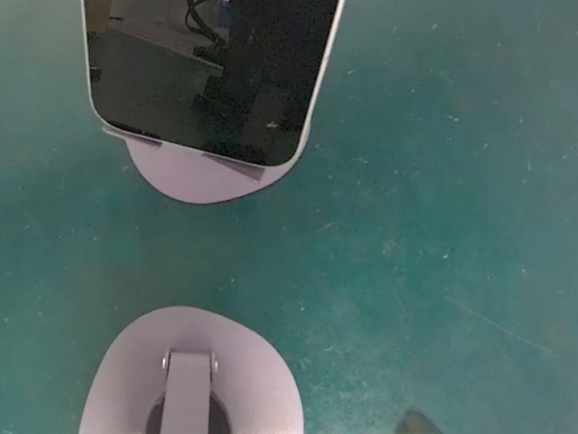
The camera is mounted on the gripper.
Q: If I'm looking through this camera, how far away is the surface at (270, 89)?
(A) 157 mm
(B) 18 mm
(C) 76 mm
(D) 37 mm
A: A
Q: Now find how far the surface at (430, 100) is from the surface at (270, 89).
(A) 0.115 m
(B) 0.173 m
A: A
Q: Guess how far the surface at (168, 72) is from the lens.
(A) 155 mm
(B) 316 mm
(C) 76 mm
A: A
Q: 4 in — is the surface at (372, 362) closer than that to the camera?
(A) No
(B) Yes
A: A
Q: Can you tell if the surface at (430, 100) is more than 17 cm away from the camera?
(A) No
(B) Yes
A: B
